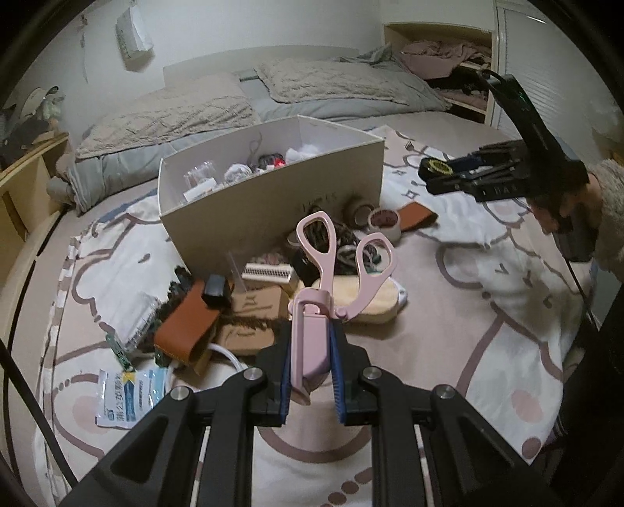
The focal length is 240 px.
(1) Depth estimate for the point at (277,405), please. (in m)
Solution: I'd say 0.07m.
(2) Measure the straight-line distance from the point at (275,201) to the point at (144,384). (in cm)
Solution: 24cm or so.
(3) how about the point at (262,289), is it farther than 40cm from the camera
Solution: No
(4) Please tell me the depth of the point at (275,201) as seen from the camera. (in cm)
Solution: I'd say 26cm.
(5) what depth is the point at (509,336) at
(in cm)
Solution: 18cm or so.
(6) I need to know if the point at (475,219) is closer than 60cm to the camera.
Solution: Yes
